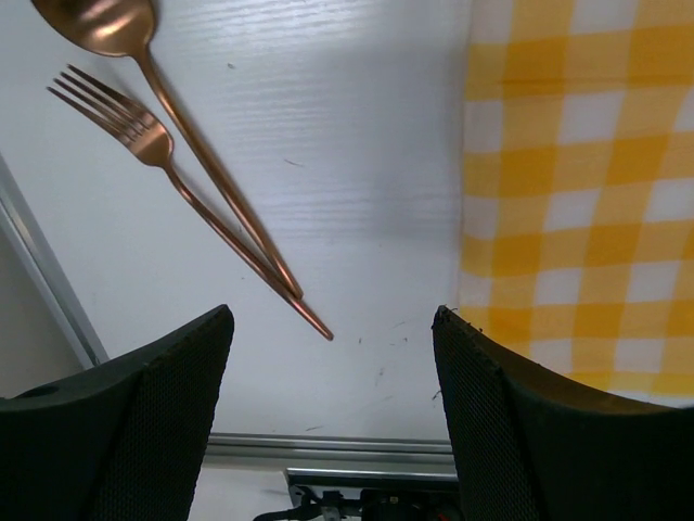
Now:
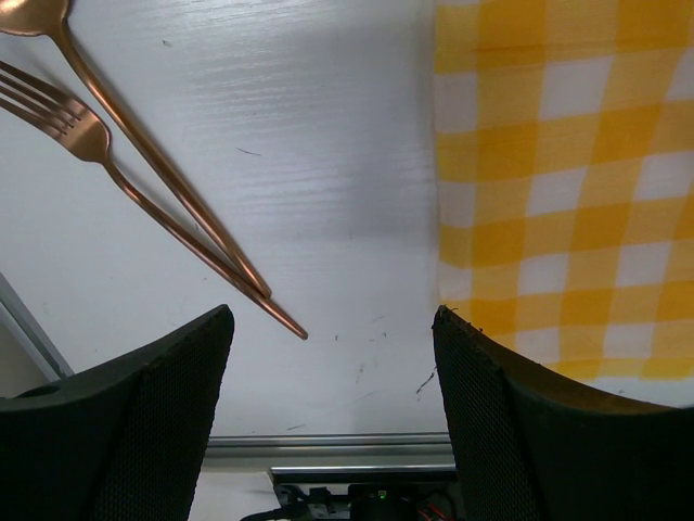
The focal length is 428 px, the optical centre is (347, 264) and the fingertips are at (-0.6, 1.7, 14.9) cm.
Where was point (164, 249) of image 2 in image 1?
[209, 248]
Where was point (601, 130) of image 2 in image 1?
[614, 156]
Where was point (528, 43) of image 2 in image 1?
[549, 77]
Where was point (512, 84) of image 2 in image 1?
[534, 111]
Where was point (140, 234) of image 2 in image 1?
[189, 234]
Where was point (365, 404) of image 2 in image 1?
[383, 408]
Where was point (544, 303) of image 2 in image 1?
[559, 314]
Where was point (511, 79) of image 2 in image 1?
[533, 107]
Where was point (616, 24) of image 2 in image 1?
[628, 63]
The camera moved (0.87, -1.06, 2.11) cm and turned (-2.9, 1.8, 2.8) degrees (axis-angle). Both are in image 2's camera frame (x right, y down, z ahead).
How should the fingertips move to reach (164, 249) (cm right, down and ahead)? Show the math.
Same point in image 1: (209, 248)
Lens distortion: small
With the camera's turn undone = (209, 248) rotated by (2.9, -1.8, -2.8) degrees = (192, 233)
Parallax in x = 192 − 164 = 28 px
Pixels from centre = 192 − 347 = -155 px
Depth = (focal length × move right − pixels from centre × move ahead) / parallax = (428 × 0.87 − (-155) × 2.11) / 28 = (372.36 − (-327.05)) / 28 = 699.41 / 28 = 25.0 cm
Right of the camera = (x − centre x) × depth / focal length = (164 − 347) × 25.0 / 428 = -10.7 cm
Down from the camera = (y − centre y) × depth / focal length = (249 − 264) × 25.0 / 428 = -0.9 cm
From the fingertips = (right, down, depth) − fingertips = (-10.7, -0.9, 25.0) − (-0.6, 1.7, 14.9) = (-10.1, -2.6, 10.1) cm
Is that point where the fingertips would close? no
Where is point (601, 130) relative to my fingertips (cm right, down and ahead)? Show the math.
Same point in image 1: (614, 156)
Lens distortion: small
With the camera's turn undone = (614, 156) rotated by (2.9, -1.8, -2.8) degrees = (593, 122)
Parallax in x = 593 − 601 = -8 px, too small to triangulate
Depth ≈ 18.5 cm
Right of the camera ≈ 11.2 cm
Down from the camera ≈ -5.9 cm
From the fingertips = (right, down, depth) − fingertips = (11.2, -5.9, 18.5) − (-0.6, 1.7, 14.9) = (11.8, -7.6, 3.6) cm
Is that point where the fingertips would close? no
